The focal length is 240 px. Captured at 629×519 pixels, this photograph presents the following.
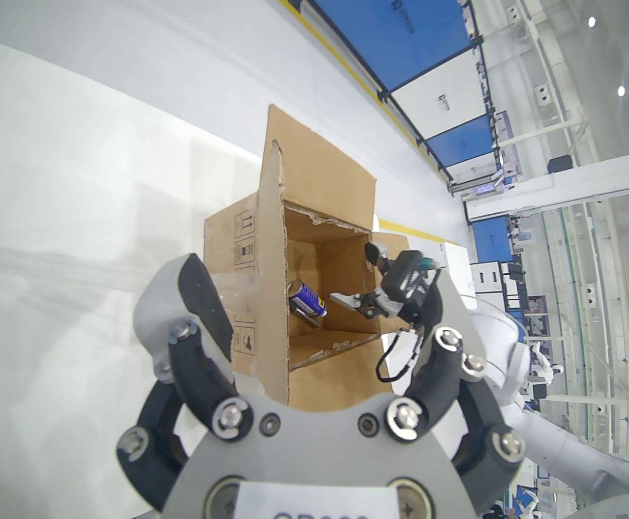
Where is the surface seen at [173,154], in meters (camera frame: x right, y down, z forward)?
(-0.244, -0.176, 0.379)

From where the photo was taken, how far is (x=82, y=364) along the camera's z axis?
263 millimetres

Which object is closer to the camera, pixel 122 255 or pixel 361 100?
pixel 122 255

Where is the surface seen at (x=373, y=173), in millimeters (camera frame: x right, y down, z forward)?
(547, -878, 2384)

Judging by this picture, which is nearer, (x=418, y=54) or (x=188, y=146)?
(x=188, y=146)

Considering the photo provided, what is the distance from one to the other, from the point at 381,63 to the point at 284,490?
3.199 meters

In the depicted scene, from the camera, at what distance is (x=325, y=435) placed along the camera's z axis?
2.23 inches

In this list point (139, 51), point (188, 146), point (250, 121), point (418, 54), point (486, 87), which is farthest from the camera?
point (486, 87)

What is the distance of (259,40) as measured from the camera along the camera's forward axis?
1.415 m

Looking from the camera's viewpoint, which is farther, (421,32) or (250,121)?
(421,32)

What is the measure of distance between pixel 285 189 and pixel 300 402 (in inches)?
11.23

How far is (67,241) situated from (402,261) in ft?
1.371

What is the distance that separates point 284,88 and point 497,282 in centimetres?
300.0

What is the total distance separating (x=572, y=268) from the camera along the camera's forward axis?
549.8cm

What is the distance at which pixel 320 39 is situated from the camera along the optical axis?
76.59 inches

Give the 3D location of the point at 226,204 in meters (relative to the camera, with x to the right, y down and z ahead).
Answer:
(-0.178, -0.106, 0.443)

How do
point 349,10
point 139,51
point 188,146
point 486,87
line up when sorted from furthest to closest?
point 486,87, point 349,10, point 139,51, point 188,146

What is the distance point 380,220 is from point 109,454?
2.383 metres

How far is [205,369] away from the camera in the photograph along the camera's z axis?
2.84 inches

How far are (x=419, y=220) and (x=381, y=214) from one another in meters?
1.264

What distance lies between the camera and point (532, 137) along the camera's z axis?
5.027 m

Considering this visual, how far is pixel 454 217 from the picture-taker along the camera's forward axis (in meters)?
5.139

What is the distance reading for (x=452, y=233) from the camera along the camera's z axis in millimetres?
4819
